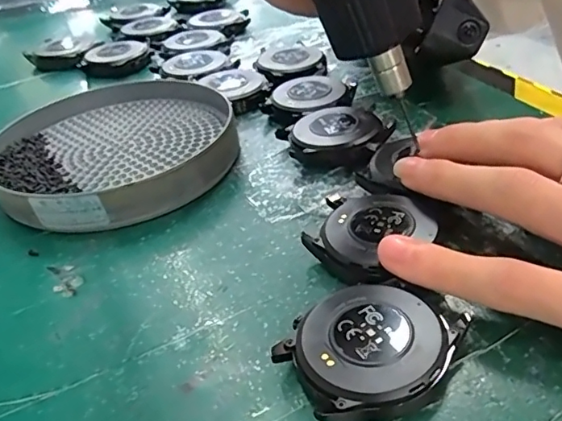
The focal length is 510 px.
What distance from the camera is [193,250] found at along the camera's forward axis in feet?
0.676

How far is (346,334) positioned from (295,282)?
0.136ft

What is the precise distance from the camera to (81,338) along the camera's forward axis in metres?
0.176

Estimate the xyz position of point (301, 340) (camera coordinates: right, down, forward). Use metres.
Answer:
(0.006, 0.038, 0.148)

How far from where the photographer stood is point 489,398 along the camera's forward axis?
0.133 m

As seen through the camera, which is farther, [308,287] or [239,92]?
[239,92]

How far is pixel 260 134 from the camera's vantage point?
28.1 cm

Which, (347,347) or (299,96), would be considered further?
(299,96)

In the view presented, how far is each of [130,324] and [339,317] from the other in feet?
0.242

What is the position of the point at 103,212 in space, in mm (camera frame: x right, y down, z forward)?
(-71, 1, 218)

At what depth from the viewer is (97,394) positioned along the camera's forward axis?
0.513ft

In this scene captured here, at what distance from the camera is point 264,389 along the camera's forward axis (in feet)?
0.487

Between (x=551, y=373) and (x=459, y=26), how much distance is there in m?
0.184

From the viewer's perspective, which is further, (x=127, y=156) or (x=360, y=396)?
(x=127, y=156)

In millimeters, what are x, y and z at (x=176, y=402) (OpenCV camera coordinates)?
(-30, 56, 149)

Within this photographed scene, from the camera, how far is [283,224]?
21.2 cm

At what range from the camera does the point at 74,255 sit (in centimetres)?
21.4

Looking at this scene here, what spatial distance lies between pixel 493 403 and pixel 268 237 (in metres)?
0.107

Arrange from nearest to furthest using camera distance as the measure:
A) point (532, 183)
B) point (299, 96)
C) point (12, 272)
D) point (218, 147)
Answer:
point (532, 183) → point (12, 272) → point (218, 147) → point (299, 96)

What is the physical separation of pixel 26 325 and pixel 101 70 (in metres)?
0.235

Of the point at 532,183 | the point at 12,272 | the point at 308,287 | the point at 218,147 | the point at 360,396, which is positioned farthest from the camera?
the point at 218,147

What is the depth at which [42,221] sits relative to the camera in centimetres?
22.5

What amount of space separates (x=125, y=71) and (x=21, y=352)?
24.5 cm
